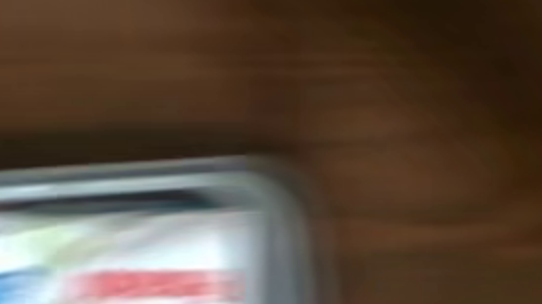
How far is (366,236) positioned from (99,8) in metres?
0.150

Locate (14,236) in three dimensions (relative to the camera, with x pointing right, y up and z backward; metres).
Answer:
(-0.085, -0.028, -0.207)

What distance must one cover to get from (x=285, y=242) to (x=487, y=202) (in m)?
0.090

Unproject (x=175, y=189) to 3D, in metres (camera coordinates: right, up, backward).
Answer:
(-0.040, -0.016, -0.267)

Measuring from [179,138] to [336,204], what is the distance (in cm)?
7.3

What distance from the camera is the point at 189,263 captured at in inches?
8.33

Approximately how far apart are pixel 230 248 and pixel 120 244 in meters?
0.037

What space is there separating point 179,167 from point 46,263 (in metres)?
0.077

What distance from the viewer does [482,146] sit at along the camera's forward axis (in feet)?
0.924

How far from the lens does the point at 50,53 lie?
26.4 centimetres

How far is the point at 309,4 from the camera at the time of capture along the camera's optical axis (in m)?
0.276

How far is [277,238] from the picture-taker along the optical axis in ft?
0.893

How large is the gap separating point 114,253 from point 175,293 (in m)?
0.024

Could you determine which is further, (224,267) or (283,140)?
(283,140)

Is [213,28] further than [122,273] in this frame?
Yes

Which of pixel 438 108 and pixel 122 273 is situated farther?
pixel 438 108

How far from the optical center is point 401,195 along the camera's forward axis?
10.94 inches

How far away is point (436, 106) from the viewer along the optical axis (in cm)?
28.0

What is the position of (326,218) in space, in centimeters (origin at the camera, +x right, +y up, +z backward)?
(2.3, -2.8, -27.4)

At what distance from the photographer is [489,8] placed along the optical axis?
0.933 feet

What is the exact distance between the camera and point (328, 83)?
276 millimetres
